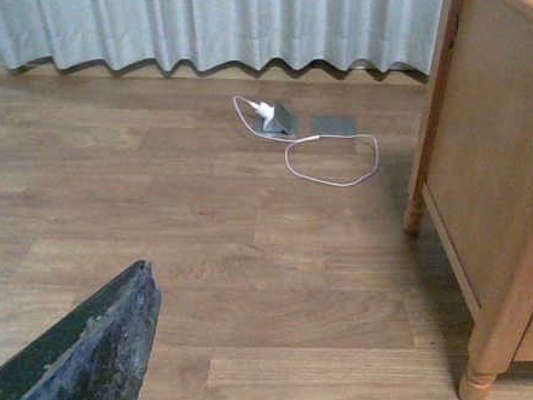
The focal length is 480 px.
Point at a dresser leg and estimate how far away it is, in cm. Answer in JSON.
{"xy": [474, 384], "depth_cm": 62.1}
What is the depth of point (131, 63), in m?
1.585
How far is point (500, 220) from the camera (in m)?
0.540
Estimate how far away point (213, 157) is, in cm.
118.5
